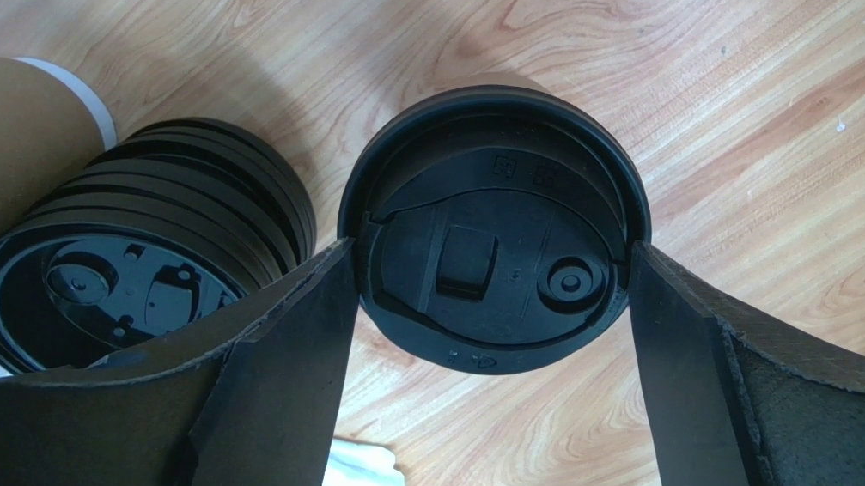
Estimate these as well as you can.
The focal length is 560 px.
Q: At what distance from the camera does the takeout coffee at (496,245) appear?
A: about 5.7 inches
